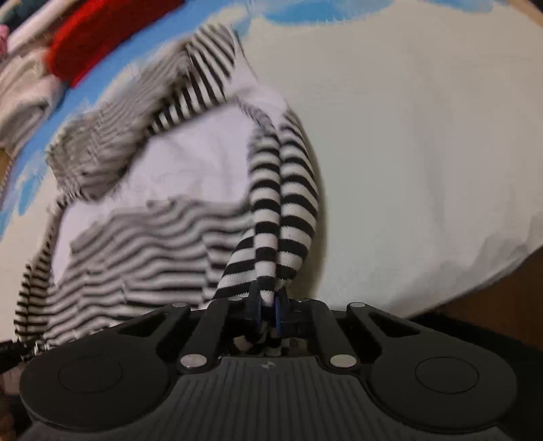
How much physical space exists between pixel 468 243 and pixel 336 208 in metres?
0.119

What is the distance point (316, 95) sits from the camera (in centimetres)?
25.0

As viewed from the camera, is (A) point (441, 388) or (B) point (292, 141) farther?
(B) point (292, 141)

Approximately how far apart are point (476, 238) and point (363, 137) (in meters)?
0.138

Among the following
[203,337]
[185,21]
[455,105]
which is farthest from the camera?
[185,21]

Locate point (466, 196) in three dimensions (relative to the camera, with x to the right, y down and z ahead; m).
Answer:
(0.170, -0.028, 0.169)

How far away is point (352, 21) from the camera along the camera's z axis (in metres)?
0.286

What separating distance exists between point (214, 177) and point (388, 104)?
194mm

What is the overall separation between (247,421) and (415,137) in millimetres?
247

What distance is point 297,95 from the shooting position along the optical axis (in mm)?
258

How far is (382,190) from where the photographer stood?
0.639ft

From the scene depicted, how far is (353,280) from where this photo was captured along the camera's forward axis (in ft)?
0.586

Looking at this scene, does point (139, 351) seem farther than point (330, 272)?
No

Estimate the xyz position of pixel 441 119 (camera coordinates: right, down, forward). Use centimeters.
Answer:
(17.3, -11.0, 19.5)

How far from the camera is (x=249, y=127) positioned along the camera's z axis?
24.1 centimetres

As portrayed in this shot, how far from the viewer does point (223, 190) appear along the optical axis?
0.732ft

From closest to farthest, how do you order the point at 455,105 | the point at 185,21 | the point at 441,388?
the point at 441,388, the point at 455,105, the point at 185,21

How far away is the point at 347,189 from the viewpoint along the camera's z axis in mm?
204

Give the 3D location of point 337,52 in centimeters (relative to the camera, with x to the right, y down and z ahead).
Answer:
(9.0, -23.5, 26.8)

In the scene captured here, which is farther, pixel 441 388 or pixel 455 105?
pixel 455 105

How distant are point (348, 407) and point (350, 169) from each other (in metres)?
0.198

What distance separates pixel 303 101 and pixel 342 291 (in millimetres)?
201

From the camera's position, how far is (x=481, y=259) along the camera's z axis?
15.1 cm
